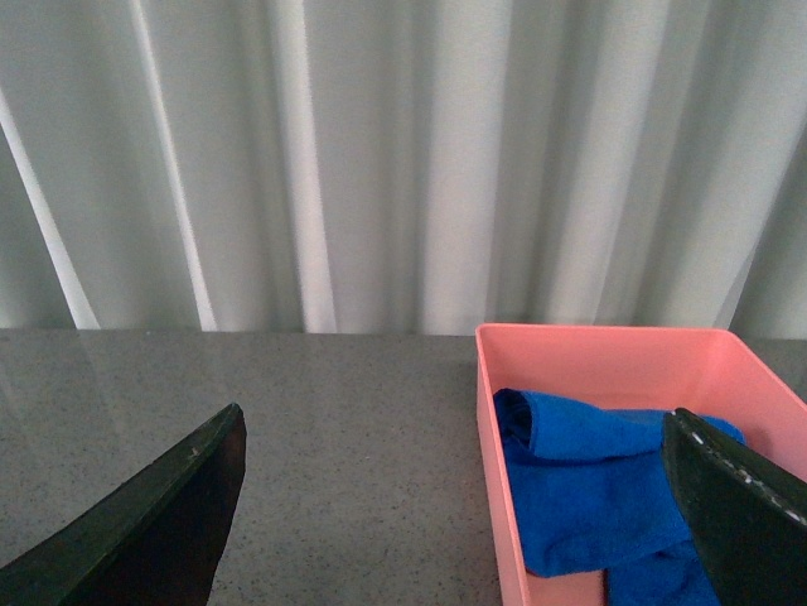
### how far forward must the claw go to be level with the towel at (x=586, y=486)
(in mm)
204 mm.

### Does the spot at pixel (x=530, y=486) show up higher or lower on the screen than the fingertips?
Lower.

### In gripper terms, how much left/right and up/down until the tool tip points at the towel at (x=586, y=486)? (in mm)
140 mm to the right, 258 mm down.

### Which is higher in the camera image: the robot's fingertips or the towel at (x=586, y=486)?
The robot's fingertips.

